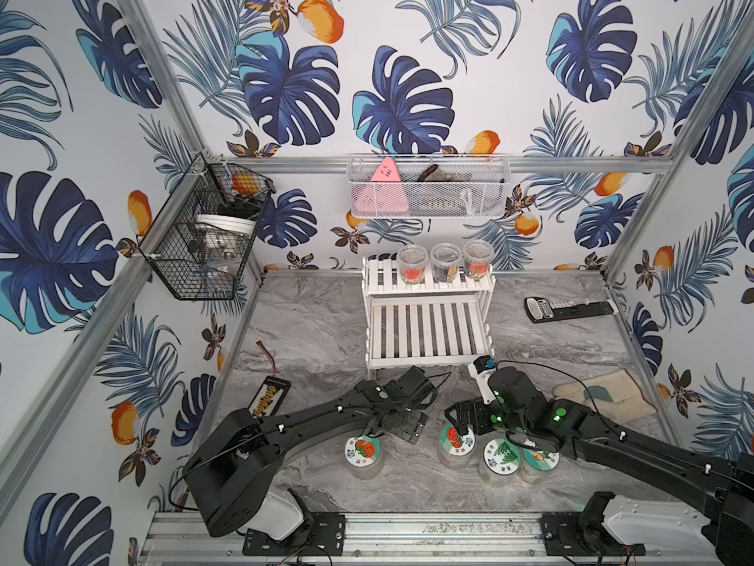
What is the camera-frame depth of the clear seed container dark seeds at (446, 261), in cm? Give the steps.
Edges: (446, 241), (446, 281)
Real span ≈ 9.1 cm
Span in pixels = 281 − 241 = 40 px
Focal length ≈ 370 px
Distance = focal length × real span ÷ span in pixels = 370 × 9.1 ÷ 40 = 84.2 cm
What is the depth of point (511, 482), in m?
0.831
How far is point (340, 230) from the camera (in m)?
1.158
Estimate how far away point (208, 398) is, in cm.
99.9
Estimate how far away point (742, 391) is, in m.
0.761
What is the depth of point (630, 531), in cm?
60.1
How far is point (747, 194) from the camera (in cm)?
75.0
